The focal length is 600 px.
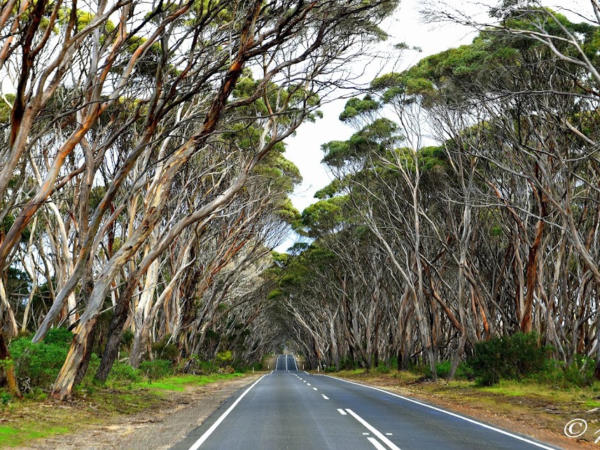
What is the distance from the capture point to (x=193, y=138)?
43.1 feet

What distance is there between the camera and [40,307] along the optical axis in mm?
41143

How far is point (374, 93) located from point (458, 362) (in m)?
16.4

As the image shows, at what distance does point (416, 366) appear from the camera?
34826 millimetres

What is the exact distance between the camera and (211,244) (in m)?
31.5

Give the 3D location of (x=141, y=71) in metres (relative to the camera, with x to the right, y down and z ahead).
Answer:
(-4.59, -4.47, 17.50)

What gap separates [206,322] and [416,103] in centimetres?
2324

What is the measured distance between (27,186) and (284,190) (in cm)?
1119

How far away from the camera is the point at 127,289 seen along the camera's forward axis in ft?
49.0

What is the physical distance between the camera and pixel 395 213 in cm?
2974

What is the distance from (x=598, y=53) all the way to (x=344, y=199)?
19509mm

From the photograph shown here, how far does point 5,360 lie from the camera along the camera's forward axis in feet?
34.7

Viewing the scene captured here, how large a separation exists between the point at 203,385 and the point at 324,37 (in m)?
19.4

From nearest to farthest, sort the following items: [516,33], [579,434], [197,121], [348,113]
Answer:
[579,434] < [516,33] < [197,121] < [348,113]

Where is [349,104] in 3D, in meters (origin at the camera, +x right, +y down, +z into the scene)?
(2.28, -5.60, 27.64)

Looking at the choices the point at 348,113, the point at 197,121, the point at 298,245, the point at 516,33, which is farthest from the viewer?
the point at 298,245

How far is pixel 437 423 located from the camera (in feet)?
37.5

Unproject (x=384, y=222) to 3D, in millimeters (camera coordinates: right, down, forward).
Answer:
(4479, -111, 31336)

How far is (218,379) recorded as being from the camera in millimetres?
37881

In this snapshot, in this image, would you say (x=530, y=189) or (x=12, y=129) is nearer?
(x=12, y=129)

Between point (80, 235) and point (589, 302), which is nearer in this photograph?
point (80, 235)

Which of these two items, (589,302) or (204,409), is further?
(589,302)

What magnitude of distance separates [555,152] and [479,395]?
806 centimetres
